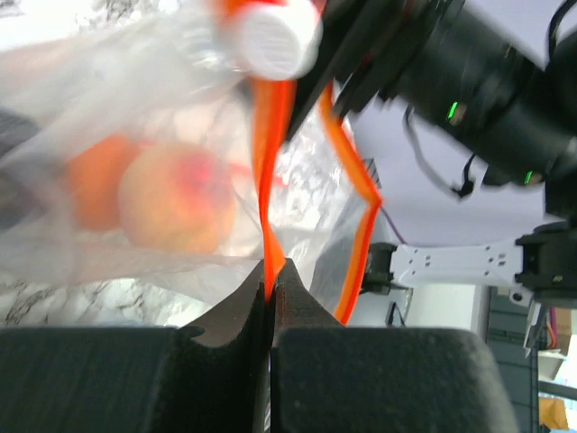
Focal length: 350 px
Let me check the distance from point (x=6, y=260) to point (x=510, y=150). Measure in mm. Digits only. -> 340
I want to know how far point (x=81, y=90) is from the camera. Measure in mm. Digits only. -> 300
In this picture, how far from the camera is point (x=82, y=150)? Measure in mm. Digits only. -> 300
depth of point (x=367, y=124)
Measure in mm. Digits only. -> 792
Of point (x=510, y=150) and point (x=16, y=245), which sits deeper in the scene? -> point (x=16, y=245)
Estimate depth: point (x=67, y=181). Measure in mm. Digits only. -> 289
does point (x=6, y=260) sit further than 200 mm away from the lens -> Yes
